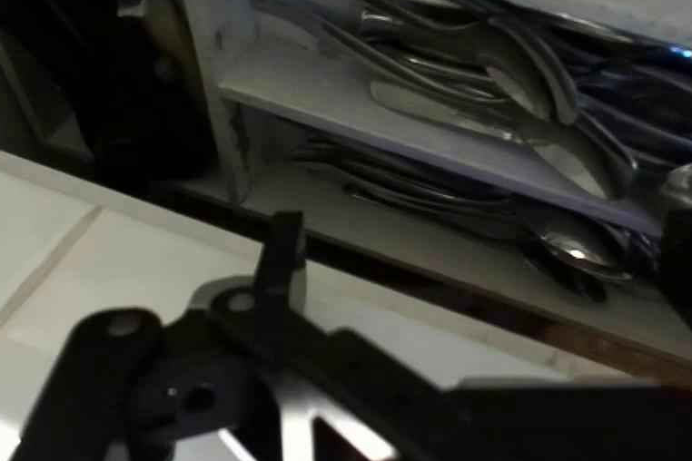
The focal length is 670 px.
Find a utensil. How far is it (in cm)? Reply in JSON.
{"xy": [559, 142], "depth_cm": 24.2}
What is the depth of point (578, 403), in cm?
9.2
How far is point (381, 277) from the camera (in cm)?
32.9
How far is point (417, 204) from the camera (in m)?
0.318
